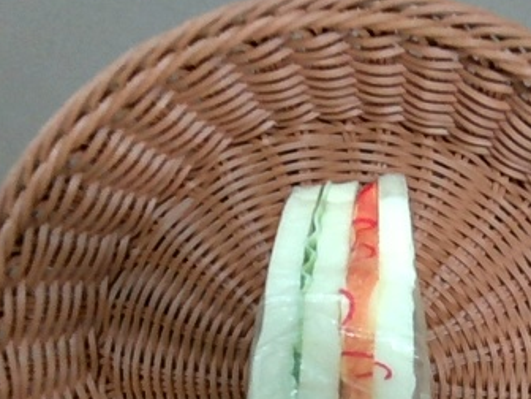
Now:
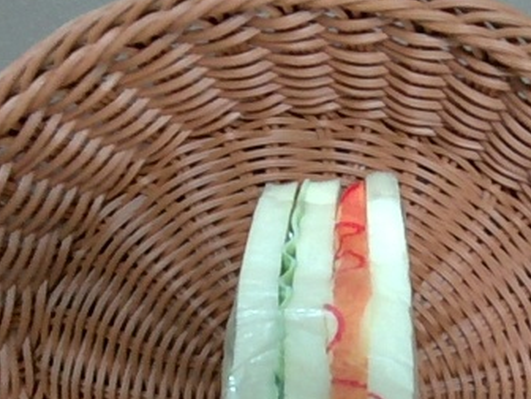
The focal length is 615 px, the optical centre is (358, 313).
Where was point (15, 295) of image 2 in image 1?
[81, 289]
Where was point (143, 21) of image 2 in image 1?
[194, 46]
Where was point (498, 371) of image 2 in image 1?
[512, 343]
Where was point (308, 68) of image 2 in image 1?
[335, 80]
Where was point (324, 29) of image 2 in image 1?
[349, 46]
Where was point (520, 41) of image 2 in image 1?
[521, 51]
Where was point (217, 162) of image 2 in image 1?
[255, 165]
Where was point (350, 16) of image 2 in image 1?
[371, 34]
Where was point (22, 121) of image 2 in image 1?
[91, 136]
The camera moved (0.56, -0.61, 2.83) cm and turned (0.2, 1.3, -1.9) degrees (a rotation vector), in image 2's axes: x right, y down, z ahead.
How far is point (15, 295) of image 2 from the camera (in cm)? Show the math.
In image 1: (81, 289)
Lens distortion: small
Corrected for the turn = (81, 289) rotated by (-0.2, -1.3, 1.9) degrees = (65, 281)
Shift in x = 65 - 15 = 50 px
Pixels from centre = 65 - 358 = -293 px
Depth = (focal length × move right - pixels from centre × move ahead) / shift = (615 × 0.56 - (-293) × 2.83) / 50 = (344.4 - (-829.19)) / 50 = 1173.59 / 50 = 23.5 cm
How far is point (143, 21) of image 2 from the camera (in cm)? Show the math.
In image 1: (194, 46)
Lens distortion: small
Corrected for the turn = (194, 46) rotated by (-0.2, -1.3, 1.9) degrees = (188, 41)
Shift in x = 188 - 143 = 45 px
Pixels from centre = 188 - 358 = -170 px
Depth = (focal length × move right - pixels from centre × move ahead) / shift = (615 × 0.56 - (-170) × 2.83) / 45 = (344.4 - (-481.1)) / 45 = 825.5 / 45 = 18.3 cm
